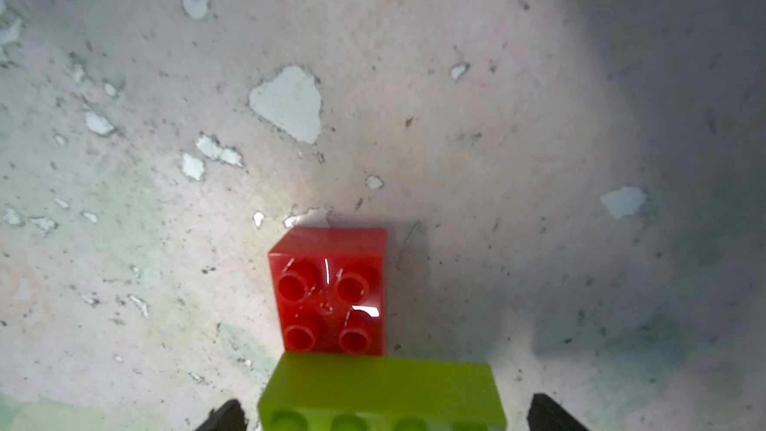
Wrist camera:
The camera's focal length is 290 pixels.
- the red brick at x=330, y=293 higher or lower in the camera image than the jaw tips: higher
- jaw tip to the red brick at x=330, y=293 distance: 4.1 cm
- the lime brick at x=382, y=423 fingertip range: 1.8 cm
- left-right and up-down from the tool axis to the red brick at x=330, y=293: 1.4 cm left / 3.8 cm up
